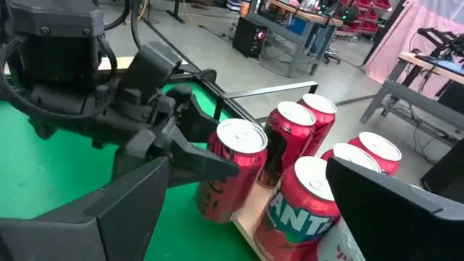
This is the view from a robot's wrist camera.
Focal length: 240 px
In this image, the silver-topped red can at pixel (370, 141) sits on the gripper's right.
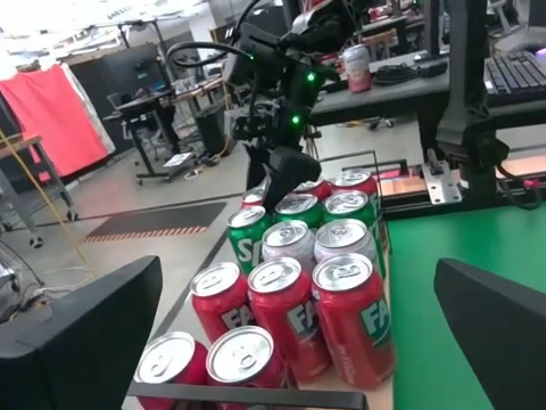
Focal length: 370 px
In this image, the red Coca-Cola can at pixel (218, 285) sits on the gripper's left.
